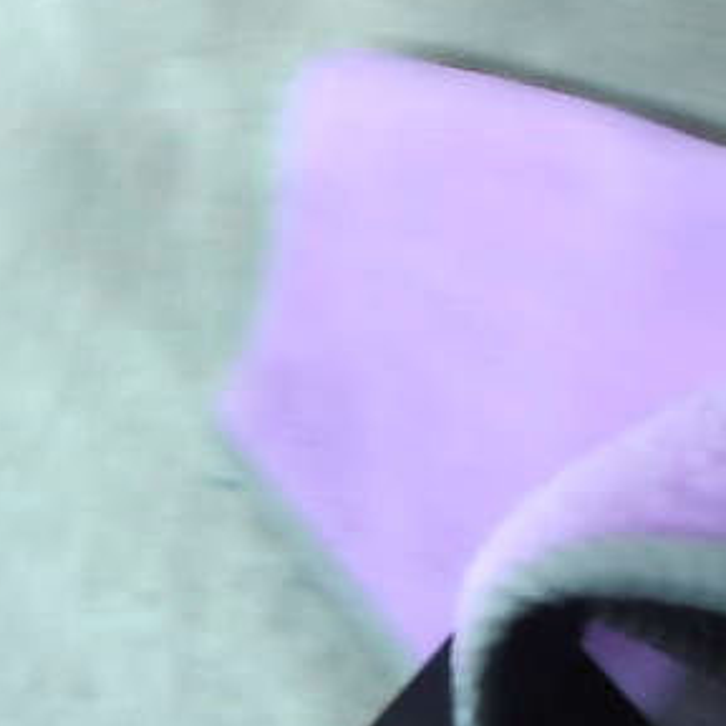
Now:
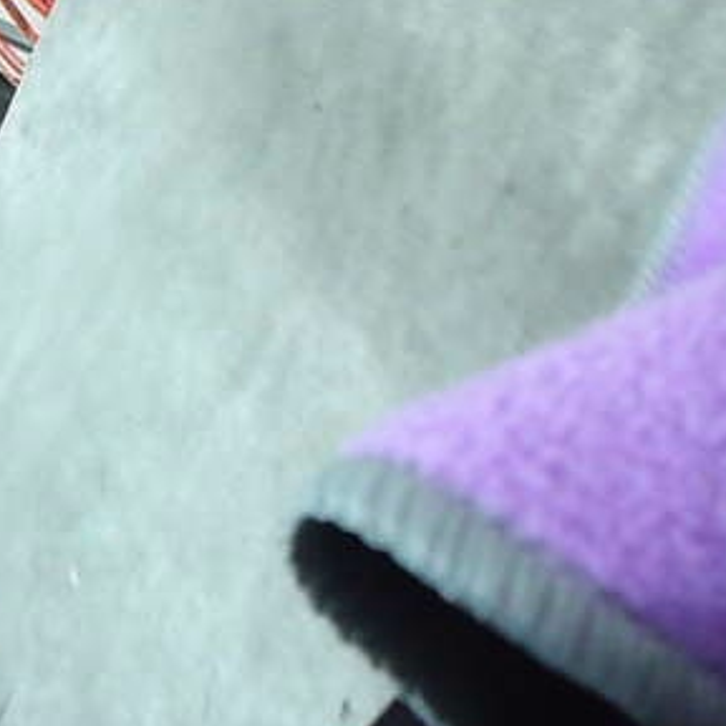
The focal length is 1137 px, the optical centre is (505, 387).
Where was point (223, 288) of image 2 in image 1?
[52, 337]
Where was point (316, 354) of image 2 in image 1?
[115, 357]
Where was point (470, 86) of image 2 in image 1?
[201, 136]
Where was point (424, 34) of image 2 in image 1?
[172, 109]
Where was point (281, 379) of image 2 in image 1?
[93, 385]
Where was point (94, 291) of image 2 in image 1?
out of view
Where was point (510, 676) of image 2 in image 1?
on the gripper
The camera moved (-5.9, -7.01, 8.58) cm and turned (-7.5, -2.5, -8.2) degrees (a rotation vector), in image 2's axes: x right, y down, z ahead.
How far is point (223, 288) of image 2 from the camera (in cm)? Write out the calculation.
Match in image 1: (52, 337)
Lens distortion: small
Without the rotation = (52, 337) rotated by (7.5, 2.5, 8.2) degrees = (123, 127)
Parallax in y = 127 - 288 = -161 px
Pixels from centre = 127 - 387 = -260 px
Depth = (focal length * move down - pixels from centre * move ahead) / parallax = (1137 * (-7.01) - (-260) * 8.58) / (-161) = (-7970.37 - (-2230.8)) / (-161) = -5739.57 / (-161) = 35.6 cm
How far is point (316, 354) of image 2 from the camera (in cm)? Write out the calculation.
Match in image 1: (115, 357)
Lens distortion: small
Without the rotation = (115, 357) rotated by (7.5, 2.5, 8.2) degrees = (183, 156)
Parallax in y = 156 - 354 = -198 px
Pixels from centre = 156 - 387 = -231 px
Depth = (focal length * move down - pixels from centre * move ahead) / parallax = (1137 * (-7.01) - (-231) * 8.58) / (-198) = (-7970.37 - (-1981.98)) / (-198) = -5988.39 / (-198) = 30.2 cm
